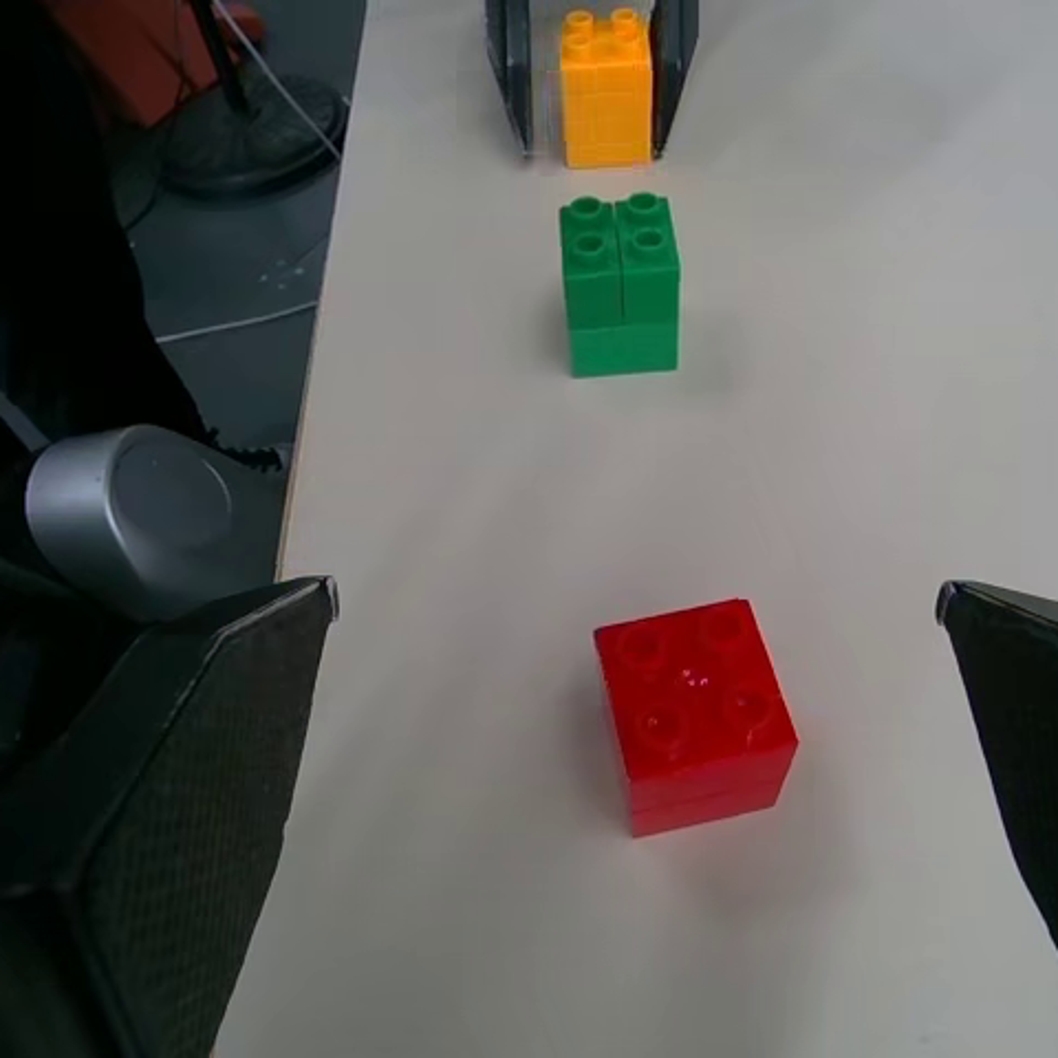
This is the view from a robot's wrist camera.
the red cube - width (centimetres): 2.9
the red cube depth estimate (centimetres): 14.8
